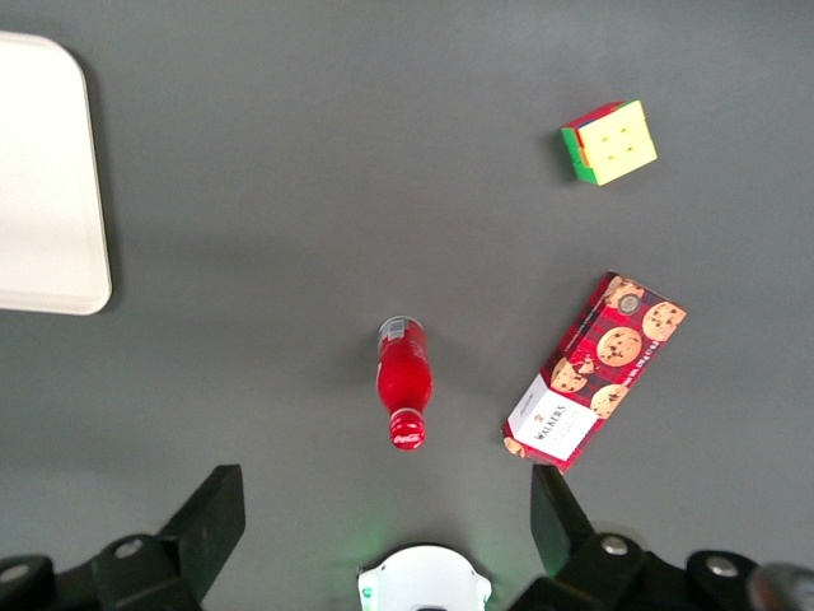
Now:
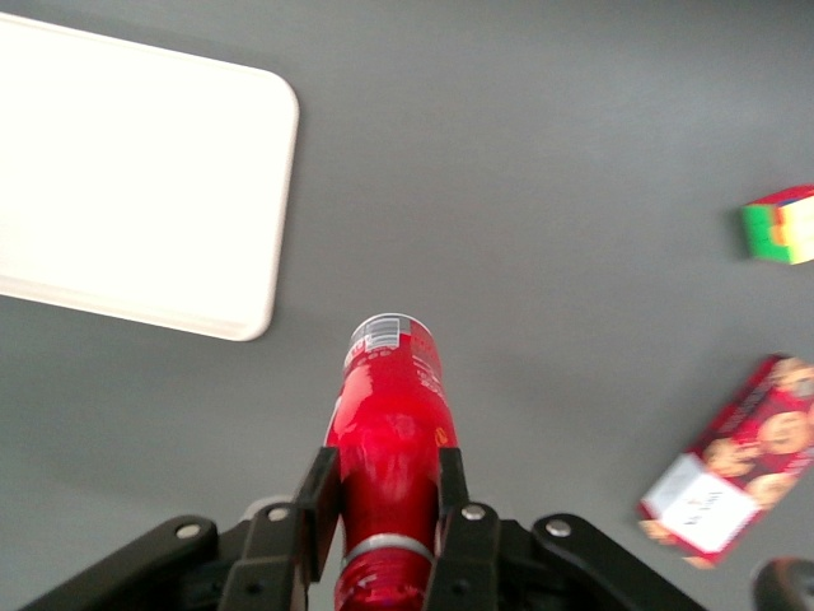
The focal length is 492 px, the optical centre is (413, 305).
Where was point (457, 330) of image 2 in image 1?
[297, 281]
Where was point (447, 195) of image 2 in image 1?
[259, 149]
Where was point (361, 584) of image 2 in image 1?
moved
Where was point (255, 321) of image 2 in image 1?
[101, 293]
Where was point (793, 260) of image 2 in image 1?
[598, 181]
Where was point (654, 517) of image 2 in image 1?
[512, 434]
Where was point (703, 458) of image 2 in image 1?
[551, 377]
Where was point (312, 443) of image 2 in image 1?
[184, 400]
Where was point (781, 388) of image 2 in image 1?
[611, 306]
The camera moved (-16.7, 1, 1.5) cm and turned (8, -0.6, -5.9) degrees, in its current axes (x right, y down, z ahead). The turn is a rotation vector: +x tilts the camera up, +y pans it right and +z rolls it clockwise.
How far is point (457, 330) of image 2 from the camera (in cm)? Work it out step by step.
In image 1: (297, 281)
Lens distortion: small
With the camera's turn undone = (297, 281) rotated by (-8, 0.6, 5.9) degrees = (302, 338)
Disparity in x = 302 − 457 = -155 px
Pixels from centre = 302 − 413 = -111 px
Depth = (focal length × move right − pixels from centre × move ahead) ÷ disparity = (492 × (-16.7) − (-111) × 1.5) ÷ (-155) = (-8216.4 − (-166.5)) ÷ (-155) = -8049.9 ÷ (-155) = 51.9 cm
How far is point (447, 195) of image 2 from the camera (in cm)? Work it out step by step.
In image 1: (259, 149)
Lens distortion: small
With the camera's turn undone = (259, 149) rotated by (-8, 0.6, 5.9) degrees = (283, 208)
Disparity in x = 283 − 447 = -164 px
Pixels from centre = 283 − 413 = -130 px
Depth = (focal length × move right − pixels from centre × move ahead) ÷ disparity = (492 × (-16.7) − (-130) × 1.5) ÷ (-164) = (-8216.4 − (-195)) ÷ (-164) = -8021.4 ÷ (-164) = 48.9 cm
